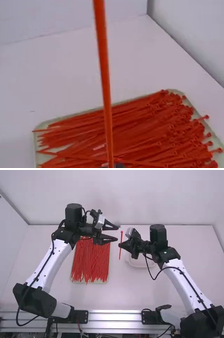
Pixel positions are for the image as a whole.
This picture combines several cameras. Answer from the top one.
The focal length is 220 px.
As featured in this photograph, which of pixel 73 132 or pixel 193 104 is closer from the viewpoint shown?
pixel 73 132

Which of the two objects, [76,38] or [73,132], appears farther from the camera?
[76,38]

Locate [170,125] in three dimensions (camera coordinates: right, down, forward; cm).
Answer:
(12.7, 9.2, 48.5)

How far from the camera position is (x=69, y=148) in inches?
18.33

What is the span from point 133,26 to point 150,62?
0.236 meters

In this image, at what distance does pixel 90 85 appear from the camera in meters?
0.619

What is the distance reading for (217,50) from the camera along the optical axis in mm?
613

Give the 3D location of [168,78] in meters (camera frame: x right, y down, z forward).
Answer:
(0.157, -0.015, 0.626)

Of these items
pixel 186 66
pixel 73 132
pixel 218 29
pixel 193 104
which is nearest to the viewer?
pixel 73 132

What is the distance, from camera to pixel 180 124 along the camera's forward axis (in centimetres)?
49.4

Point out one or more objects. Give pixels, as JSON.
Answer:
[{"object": "thin red plastic cable tie", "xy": [102, 71]}]

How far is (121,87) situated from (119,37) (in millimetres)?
257

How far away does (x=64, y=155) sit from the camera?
0.451 m

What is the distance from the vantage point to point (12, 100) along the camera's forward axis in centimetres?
58.8

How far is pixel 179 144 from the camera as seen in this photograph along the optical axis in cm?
45.2

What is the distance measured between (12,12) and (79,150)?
0.539 metres

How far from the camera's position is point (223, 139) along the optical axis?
1.553 feet

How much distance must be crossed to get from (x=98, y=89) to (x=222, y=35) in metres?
0.352
